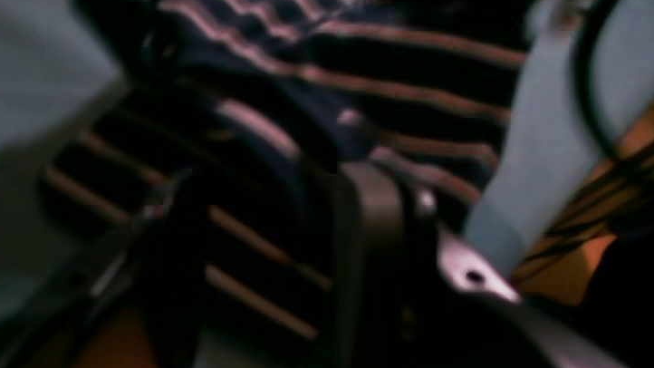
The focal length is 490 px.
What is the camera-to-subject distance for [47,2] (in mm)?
318

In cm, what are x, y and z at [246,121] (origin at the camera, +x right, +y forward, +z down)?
(-4.7, 28.6, -3.5)

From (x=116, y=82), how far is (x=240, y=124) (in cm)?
8.8

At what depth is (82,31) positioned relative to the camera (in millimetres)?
315

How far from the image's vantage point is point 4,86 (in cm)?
27.8

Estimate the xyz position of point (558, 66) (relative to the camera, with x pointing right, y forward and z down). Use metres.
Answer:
(0.200, 0.460, -0.100)

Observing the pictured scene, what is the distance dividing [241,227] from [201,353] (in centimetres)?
7.0

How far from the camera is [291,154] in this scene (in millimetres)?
281

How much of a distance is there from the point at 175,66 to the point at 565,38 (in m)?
0.36

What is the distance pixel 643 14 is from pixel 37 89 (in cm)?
57.5

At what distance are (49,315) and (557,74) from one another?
46.5cm

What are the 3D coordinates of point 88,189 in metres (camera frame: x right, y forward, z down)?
(-0.127, 0.255, 0.003)

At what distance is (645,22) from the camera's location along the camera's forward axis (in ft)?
1.80

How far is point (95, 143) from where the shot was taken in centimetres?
26.7

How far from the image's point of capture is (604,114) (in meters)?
0.45

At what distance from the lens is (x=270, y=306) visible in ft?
0.84

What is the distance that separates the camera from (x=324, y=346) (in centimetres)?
25.8
